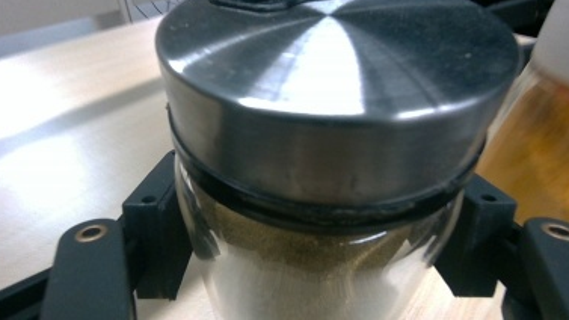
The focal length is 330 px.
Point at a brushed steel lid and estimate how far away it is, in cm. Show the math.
Pixel: (338, 73)
Edges: (166, 83), (503, 93)
Size in the image = sqrt((503 - 166)**2 + (93 - 83)**2) = 337 px
Real size ~ 5.4 cm
Depth = focal length * real size / size in the image = 330 * 5.4 / 337 = 5.3 cm
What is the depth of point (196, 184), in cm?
6.4
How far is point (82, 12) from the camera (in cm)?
149.5
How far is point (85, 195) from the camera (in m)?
0.29
